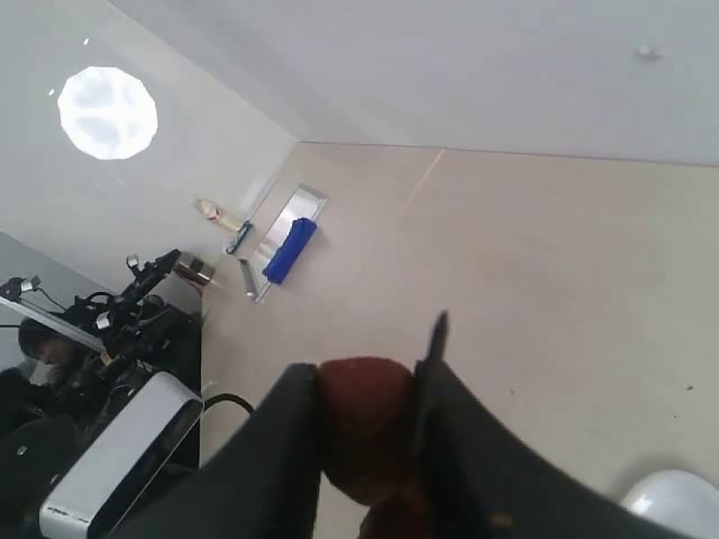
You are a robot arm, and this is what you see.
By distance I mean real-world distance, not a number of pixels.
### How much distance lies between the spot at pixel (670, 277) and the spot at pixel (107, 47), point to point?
182.7 cm

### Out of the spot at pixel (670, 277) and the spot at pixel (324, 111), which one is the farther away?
the spot at pixel (324, 111)

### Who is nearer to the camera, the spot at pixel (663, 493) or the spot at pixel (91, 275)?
the spot at pixel (663, 493)

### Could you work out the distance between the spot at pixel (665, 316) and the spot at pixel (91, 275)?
195.9 cm

